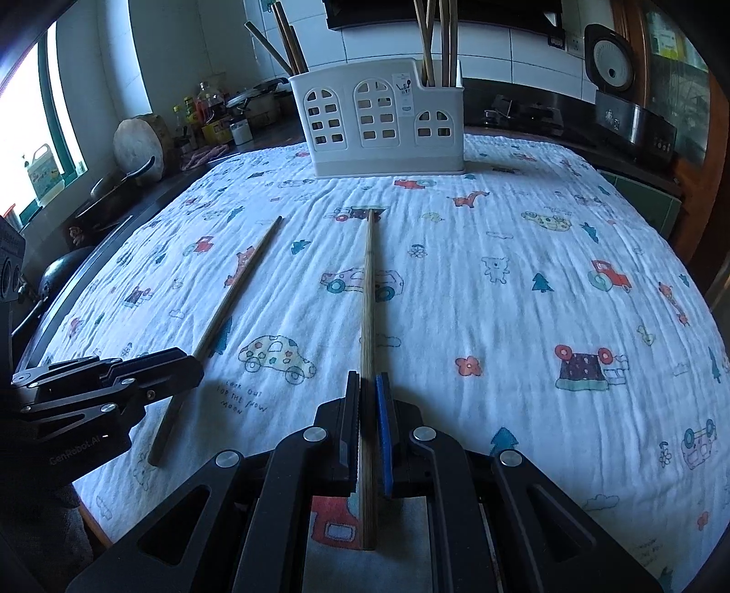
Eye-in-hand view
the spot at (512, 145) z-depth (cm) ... 37.4
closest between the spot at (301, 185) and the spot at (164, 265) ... spot at (164, 265)
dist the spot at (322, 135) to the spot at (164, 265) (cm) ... 23.5
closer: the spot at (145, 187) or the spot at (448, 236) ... spot at (448, 236)
